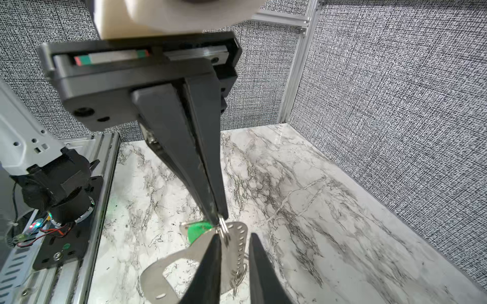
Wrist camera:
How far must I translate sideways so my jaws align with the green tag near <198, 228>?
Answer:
Left: 25 millimeters
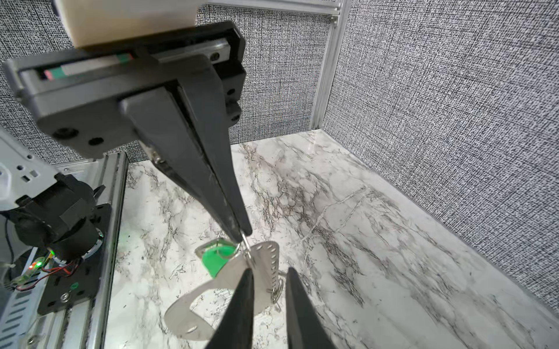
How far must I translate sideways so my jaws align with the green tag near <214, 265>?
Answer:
Left: 32 millimeters
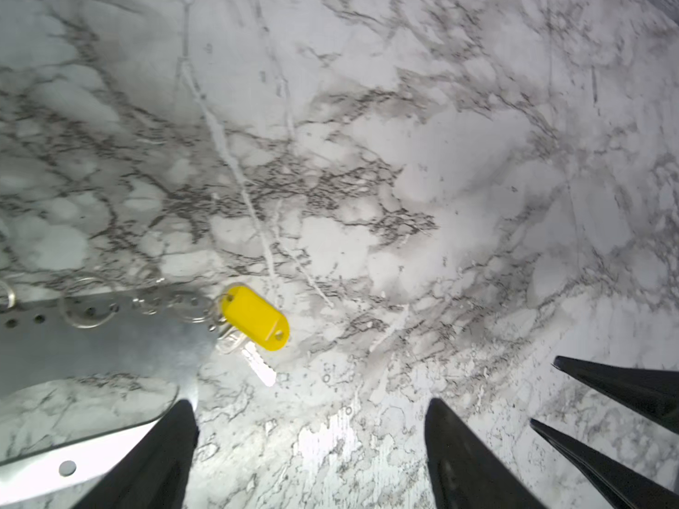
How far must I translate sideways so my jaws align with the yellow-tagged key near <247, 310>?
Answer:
Left: 35 millimeters
